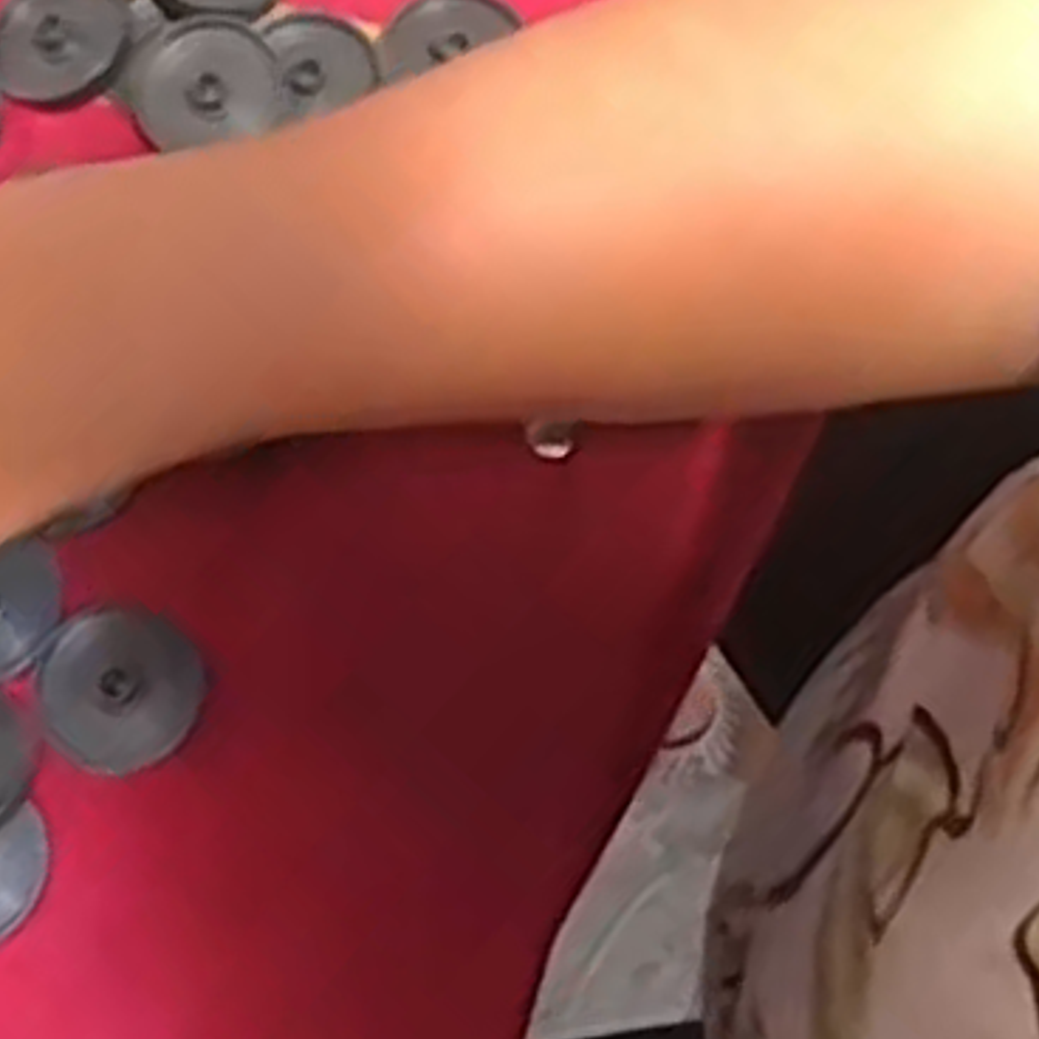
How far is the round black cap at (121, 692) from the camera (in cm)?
34.2
